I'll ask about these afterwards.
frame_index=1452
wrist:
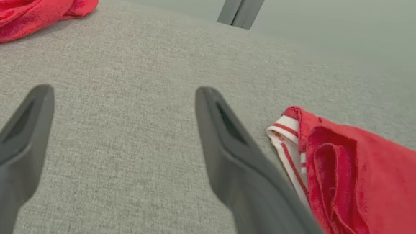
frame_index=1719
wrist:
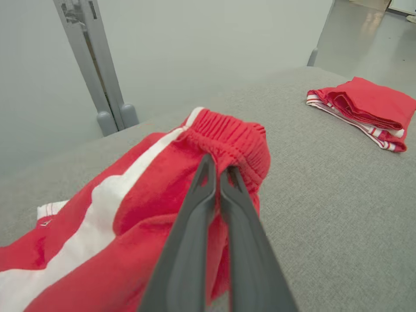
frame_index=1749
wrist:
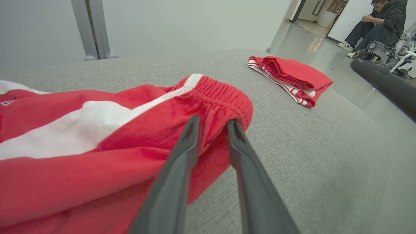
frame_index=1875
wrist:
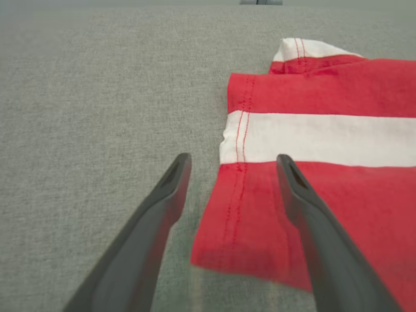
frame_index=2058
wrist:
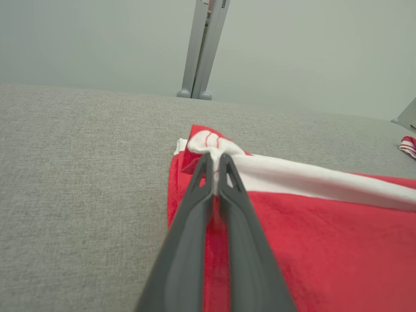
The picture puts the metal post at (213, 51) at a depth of 56.9 cm.
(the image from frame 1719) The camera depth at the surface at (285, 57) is 91.3 cm.
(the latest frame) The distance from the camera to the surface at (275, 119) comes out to 33.5 cm.
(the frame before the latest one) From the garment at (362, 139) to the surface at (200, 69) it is 13.6 cm.
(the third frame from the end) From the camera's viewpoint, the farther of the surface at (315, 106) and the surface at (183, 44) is the surface at (183, 44).
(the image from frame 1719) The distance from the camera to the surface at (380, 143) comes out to 33.8 cm.
